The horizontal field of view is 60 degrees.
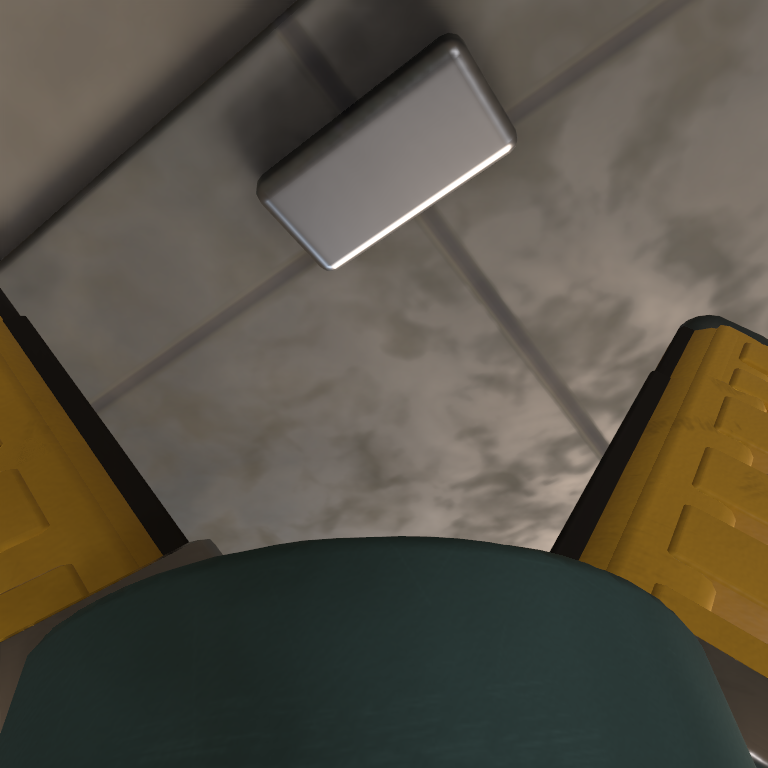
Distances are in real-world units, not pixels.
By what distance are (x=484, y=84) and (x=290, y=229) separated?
74 mm

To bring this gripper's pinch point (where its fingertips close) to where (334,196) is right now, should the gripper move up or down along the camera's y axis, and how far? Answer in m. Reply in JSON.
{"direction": "up", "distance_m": 0.054}

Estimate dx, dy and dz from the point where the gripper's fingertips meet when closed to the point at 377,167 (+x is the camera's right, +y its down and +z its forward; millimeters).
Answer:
(5, -61, 87)

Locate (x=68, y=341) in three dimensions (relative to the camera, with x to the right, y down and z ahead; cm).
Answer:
(-12.2, -1.6, 25.7)

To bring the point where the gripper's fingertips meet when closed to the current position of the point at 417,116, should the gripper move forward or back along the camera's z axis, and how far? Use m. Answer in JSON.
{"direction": "forward", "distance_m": 0.077}

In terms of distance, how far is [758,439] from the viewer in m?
0.090

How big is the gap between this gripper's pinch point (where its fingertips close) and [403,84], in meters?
0.108

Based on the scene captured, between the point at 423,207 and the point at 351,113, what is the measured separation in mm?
37

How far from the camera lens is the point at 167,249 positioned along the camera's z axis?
0.234m

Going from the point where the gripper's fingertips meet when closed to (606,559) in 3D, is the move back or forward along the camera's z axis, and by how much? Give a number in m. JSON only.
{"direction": "back", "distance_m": 0.046}

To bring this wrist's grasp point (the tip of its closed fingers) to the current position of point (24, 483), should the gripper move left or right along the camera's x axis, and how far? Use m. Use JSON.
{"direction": "left", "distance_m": 0.029}

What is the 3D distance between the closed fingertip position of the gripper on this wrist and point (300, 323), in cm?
14.4

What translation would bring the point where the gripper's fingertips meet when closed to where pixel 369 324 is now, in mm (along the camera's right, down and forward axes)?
(1, -18, 143)

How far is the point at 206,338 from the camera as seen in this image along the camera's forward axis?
0.261 meters

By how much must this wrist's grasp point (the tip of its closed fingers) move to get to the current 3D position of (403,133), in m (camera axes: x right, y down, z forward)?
(0.012, -0.069, 0.080)

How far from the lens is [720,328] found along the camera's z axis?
0.368 feet

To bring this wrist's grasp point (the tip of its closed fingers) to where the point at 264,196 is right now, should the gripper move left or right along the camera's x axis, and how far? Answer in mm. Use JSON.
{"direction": "left", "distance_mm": 31}

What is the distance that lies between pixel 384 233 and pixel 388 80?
47 millimetres

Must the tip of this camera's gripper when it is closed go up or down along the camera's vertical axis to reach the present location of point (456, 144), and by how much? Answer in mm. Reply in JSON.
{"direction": "up", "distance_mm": 67}

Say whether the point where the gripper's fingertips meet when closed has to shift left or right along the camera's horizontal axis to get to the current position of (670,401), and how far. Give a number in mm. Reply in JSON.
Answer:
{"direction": "right", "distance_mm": 48}
